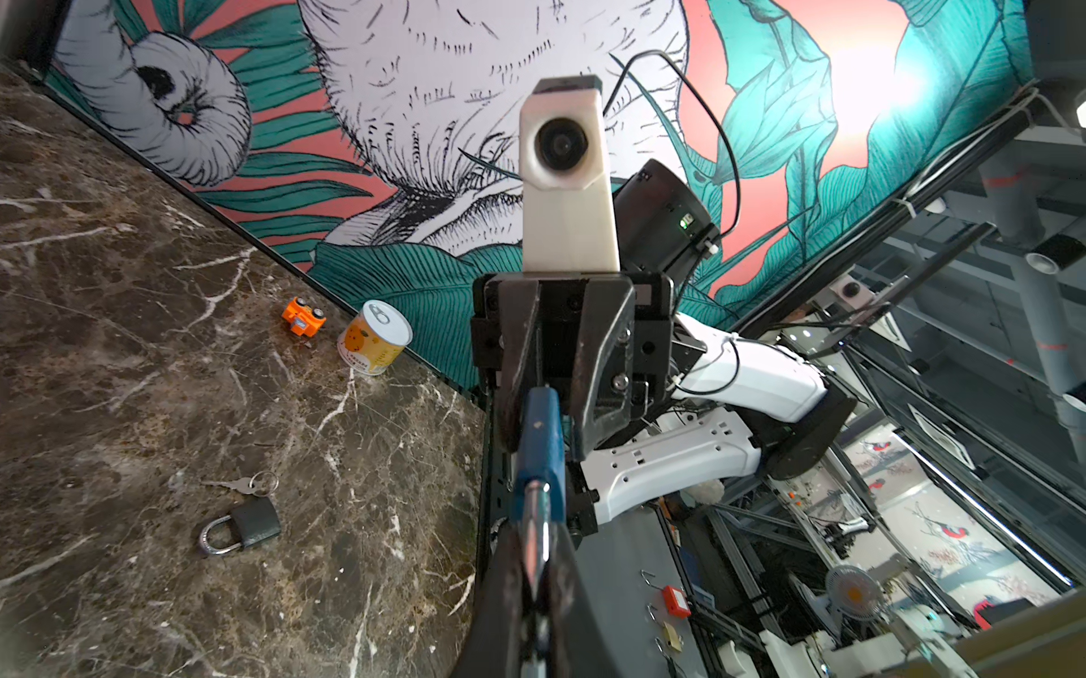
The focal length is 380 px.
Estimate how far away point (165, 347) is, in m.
0.35
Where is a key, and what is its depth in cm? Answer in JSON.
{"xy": [236, 484], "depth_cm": 32.2}
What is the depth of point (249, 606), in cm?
27.8
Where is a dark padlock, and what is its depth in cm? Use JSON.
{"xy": [250, 524], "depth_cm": 30.0}
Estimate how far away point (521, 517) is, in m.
0.09
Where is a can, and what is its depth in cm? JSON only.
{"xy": [377, 337], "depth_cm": 48.6}
